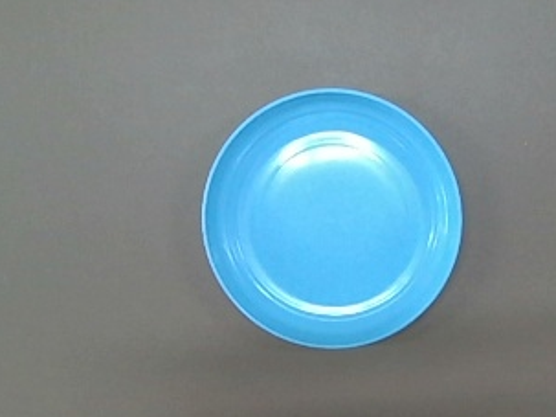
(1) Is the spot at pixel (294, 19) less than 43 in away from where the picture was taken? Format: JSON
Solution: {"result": true}
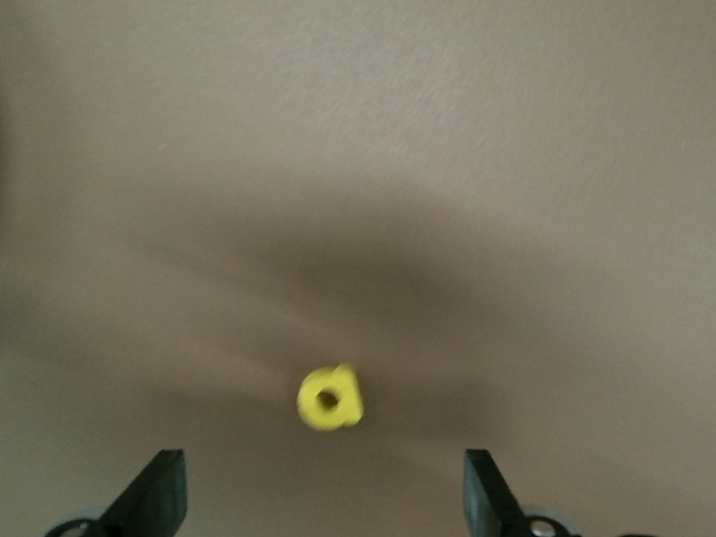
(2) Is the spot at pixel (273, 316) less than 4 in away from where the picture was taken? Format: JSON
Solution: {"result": false}
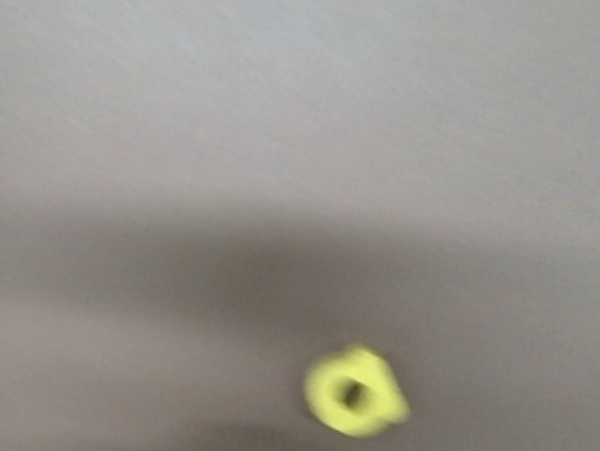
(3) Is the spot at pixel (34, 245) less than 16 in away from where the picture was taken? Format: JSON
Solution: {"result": true}
